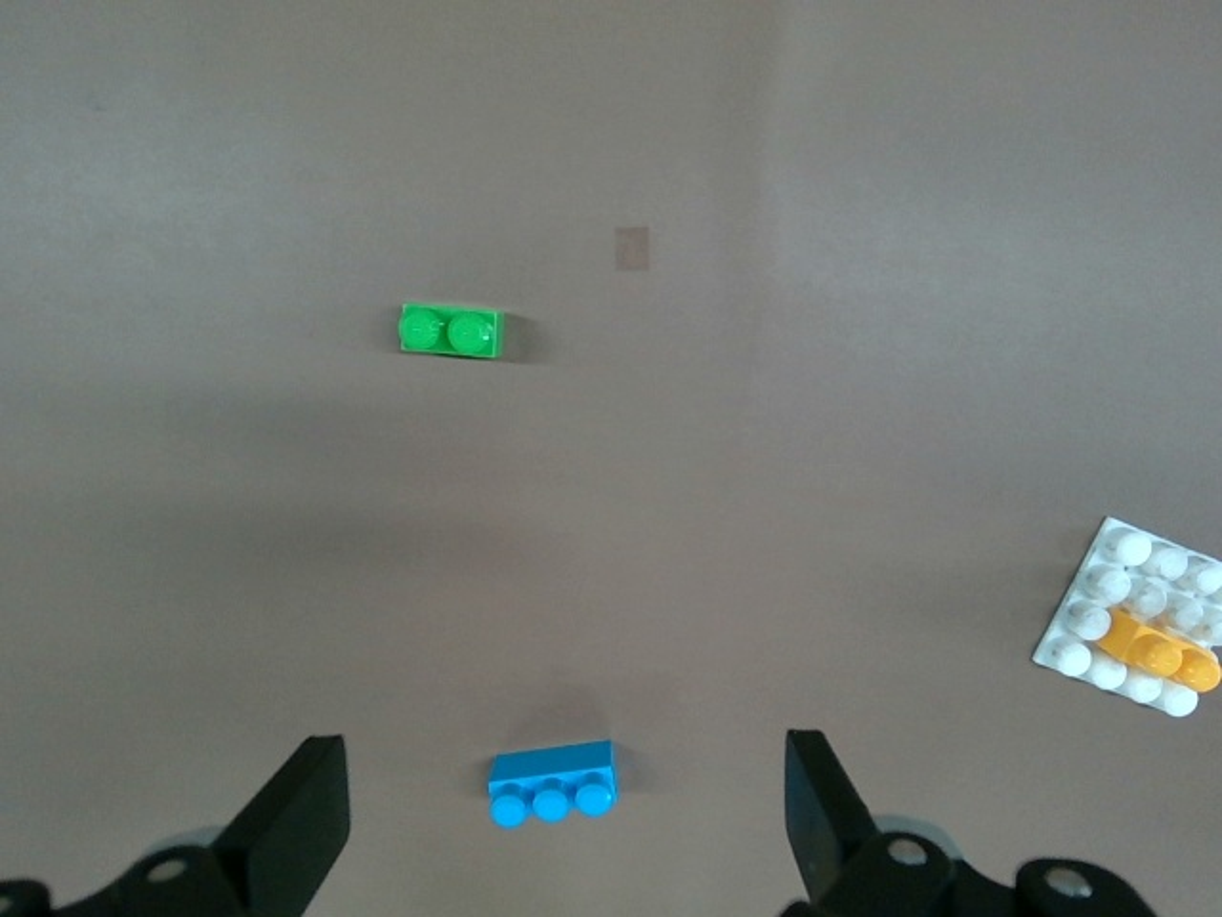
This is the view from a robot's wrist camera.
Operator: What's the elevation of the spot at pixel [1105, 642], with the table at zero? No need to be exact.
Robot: 2 cm
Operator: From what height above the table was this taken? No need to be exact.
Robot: 54 cm
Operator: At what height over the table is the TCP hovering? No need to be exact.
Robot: 39 cm
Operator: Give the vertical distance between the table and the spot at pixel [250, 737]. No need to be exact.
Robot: 0 cm
